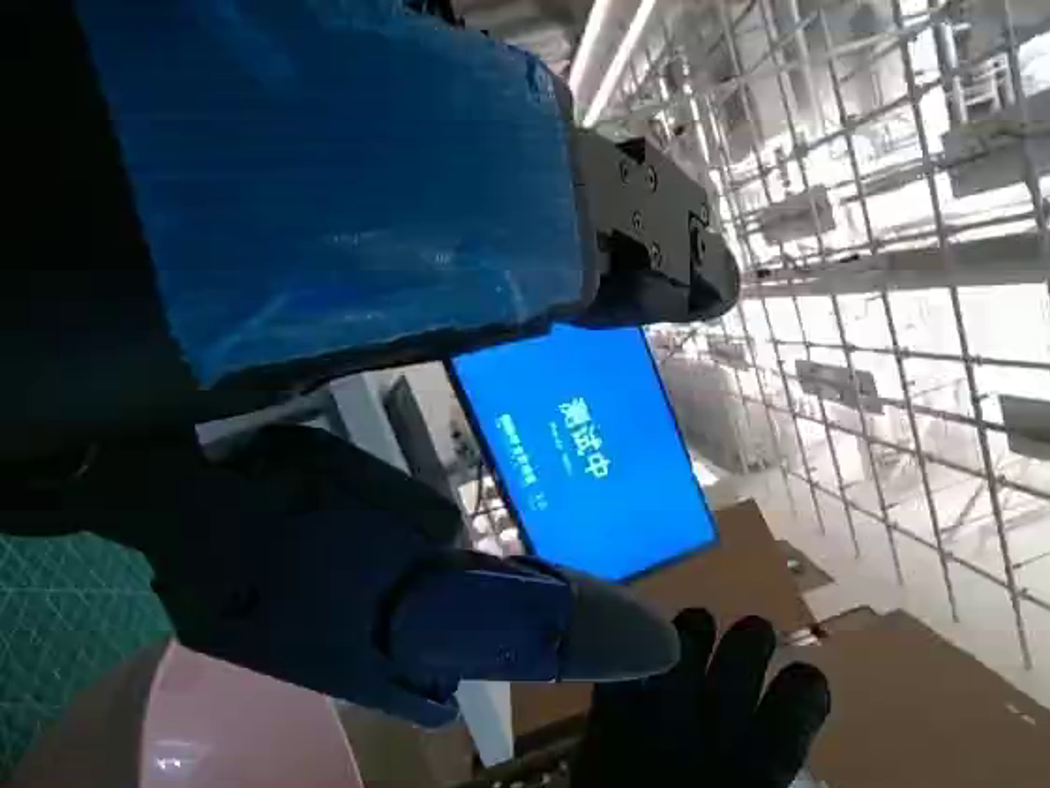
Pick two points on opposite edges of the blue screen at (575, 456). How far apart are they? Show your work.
Actual size ≈ 33.0 cm
Opposite edges: (500, 484), (674, 420)
Apparent size = √((674 − 500)² + (484 − 420)²) = 185 px
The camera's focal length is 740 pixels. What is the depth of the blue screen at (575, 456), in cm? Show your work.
Depth = focal length × actual size ÷ apparent size = 740 × 33.0 ÷ 185 = 132.0 cm
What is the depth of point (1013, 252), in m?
2.821
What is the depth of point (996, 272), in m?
2.947
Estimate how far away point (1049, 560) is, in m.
3.260
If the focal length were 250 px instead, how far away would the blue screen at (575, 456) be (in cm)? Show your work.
Depth = focal length × actual size ÷ apparent size = 250 × 33.0 ÷ 185 = 44.6 cm
